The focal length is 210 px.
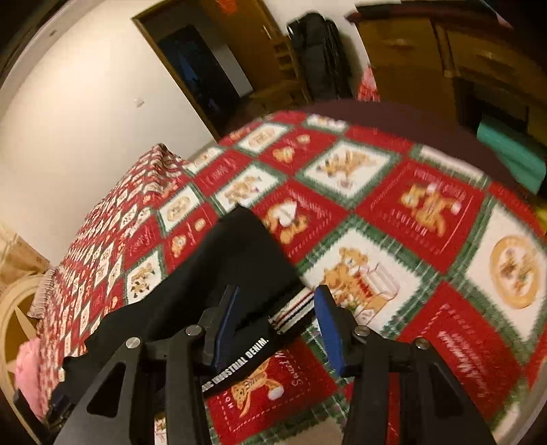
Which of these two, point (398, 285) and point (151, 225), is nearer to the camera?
point (398, 285)

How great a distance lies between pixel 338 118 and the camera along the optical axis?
0.928 feet

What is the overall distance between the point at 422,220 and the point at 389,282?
0.060m

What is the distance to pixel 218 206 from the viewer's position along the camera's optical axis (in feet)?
0.915

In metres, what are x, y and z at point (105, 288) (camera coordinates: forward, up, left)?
(0.319, -0.111, 0.353)

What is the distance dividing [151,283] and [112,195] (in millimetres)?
940

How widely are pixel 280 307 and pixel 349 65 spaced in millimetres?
1590

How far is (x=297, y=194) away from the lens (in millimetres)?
221

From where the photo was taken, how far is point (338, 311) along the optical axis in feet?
0.296

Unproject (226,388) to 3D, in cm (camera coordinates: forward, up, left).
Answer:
(12.1, -11.2, 3.6)

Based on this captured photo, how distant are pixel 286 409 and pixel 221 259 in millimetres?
137

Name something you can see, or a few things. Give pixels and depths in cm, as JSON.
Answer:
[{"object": "pants", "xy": [219, 274], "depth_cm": 18.0}, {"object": "quilt", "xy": [410, 240], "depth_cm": 13.4}]

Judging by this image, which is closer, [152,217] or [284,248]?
[284,248]

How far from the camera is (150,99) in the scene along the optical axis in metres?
1.606

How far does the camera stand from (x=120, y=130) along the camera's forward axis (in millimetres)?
1583

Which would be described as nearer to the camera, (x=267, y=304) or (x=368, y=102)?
(x=267, y=304)

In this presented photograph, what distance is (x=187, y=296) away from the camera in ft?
0.554

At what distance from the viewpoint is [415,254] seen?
0.126m
